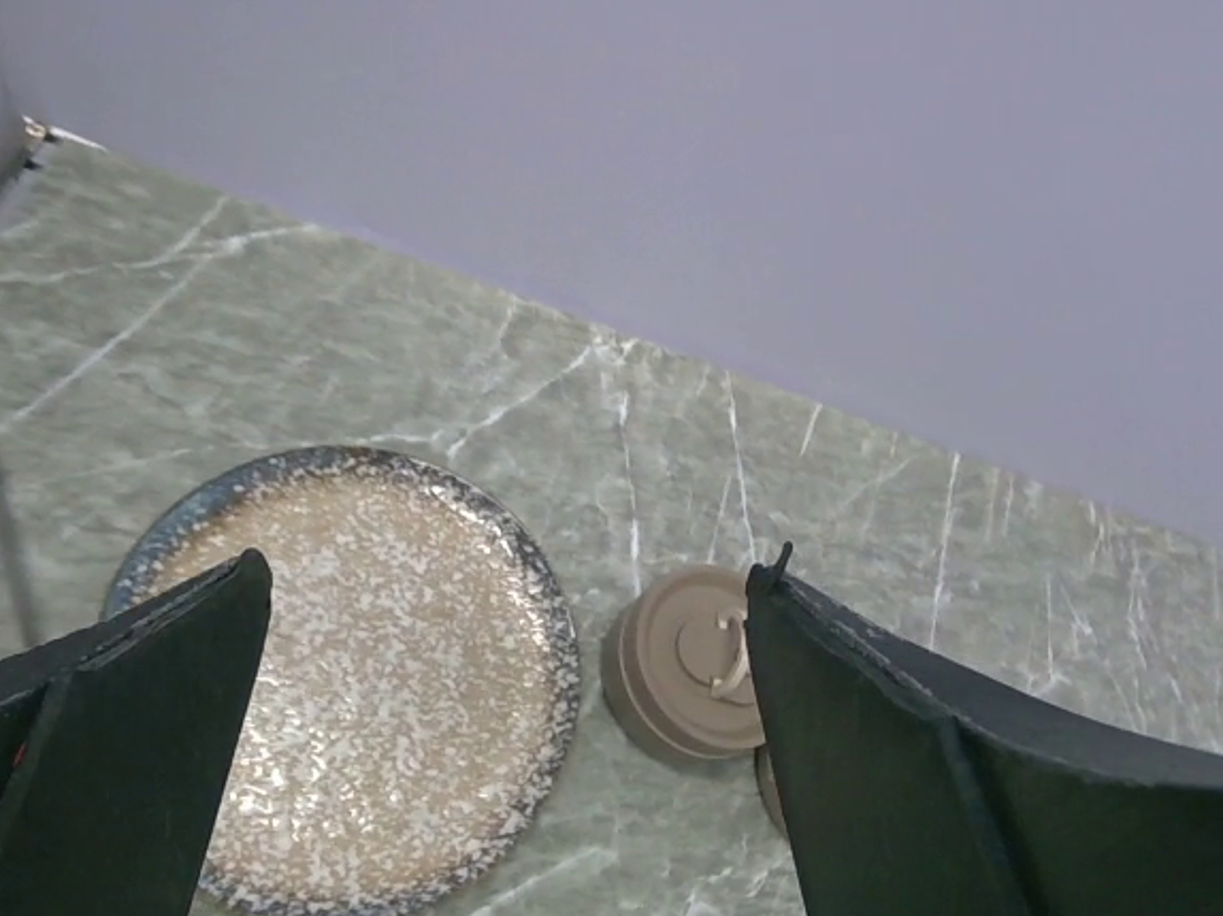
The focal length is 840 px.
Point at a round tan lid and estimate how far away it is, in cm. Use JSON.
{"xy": [676, 665], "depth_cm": 50.2}
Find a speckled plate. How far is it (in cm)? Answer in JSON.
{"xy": [416, 708], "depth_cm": 48.5}
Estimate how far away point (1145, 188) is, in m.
0.522
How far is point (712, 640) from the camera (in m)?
0.512
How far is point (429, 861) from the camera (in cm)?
44.9
